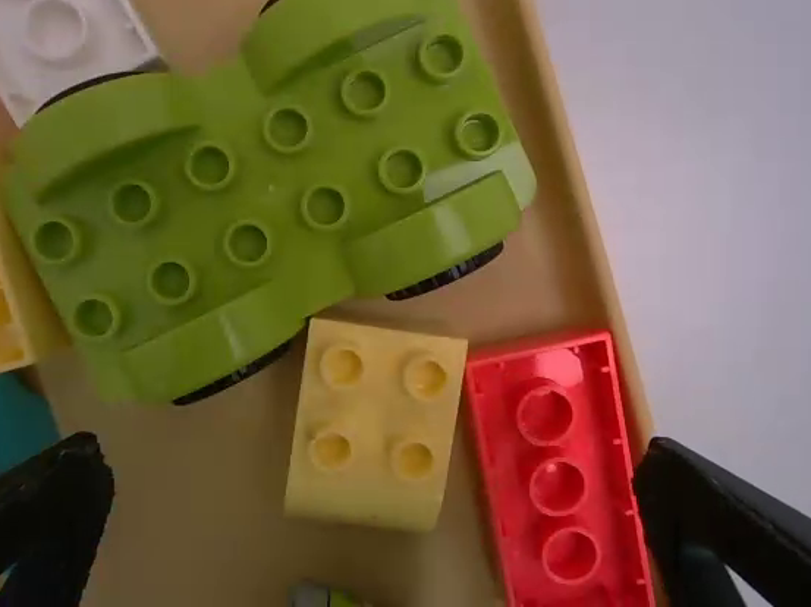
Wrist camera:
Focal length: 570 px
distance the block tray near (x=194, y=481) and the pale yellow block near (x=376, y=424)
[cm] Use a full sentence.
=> The real-world distance between the block tray and the pale yellow block is approximately 5.0 centimetres.
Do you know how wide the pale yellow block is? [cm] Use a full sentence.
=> From the image, the width of the pale yellow block is estimated at 3.2 centimetres.
